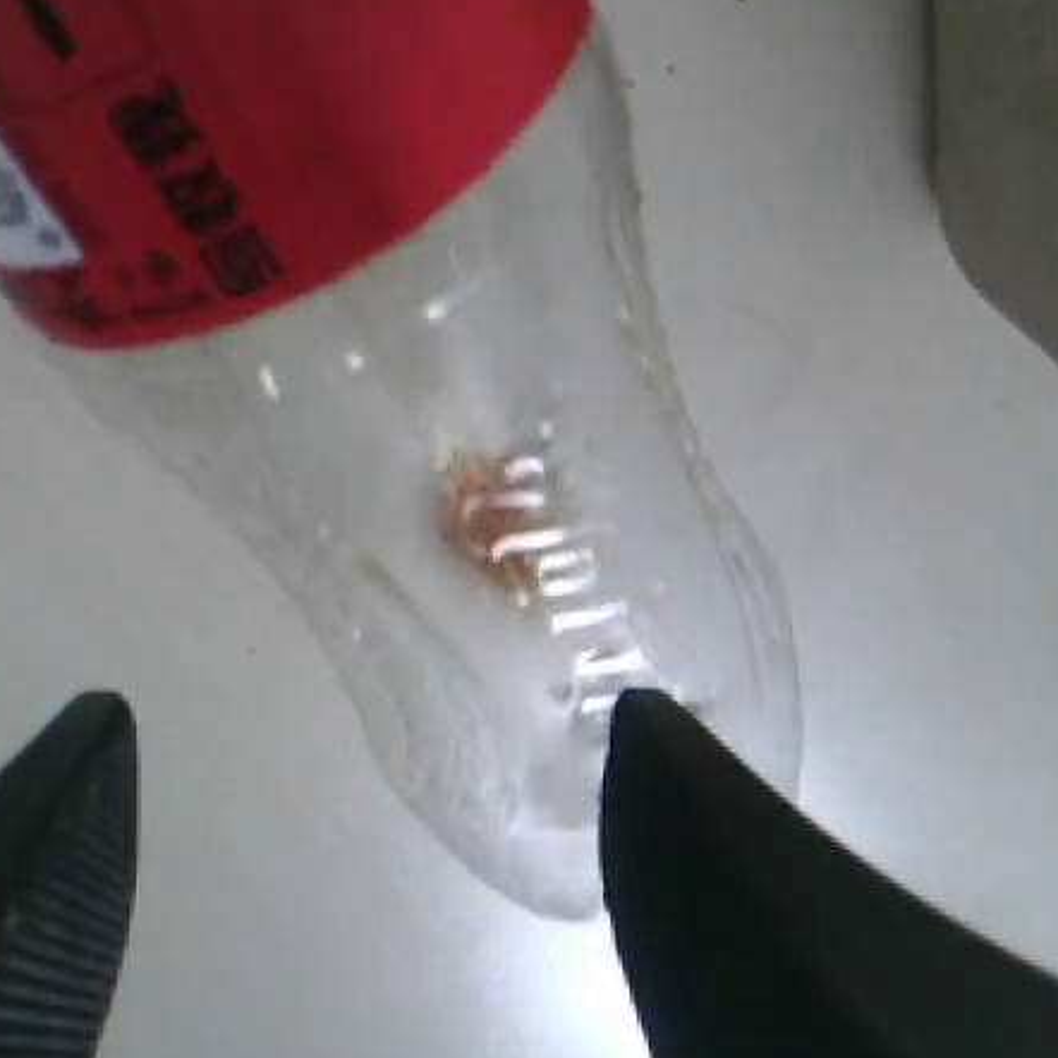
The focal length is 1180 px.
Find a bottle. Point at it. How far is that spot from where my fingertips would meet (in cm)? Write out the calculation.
Where the fingertips would meet: at (382, 775), depth ≈ 12.0 cm
Bottle: at (302, 185), depth ≈ 8.8 cm
Ahead = object depth − fingertip depth = 8.8 − 12.0 = -3.2 cm
Right of the fingertips ≈ -0.6 cm
Down from the fingertips ≈ -5.2 cm
Total distance = √(ahead² + right² + down²) = √((-3.2)² + (-0.6)² + (-5.2)²) = 6.1 cm
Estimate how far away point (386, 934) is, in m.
0.259
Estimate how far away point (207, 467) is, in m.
0.175
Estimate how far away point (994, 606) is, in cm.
25.6
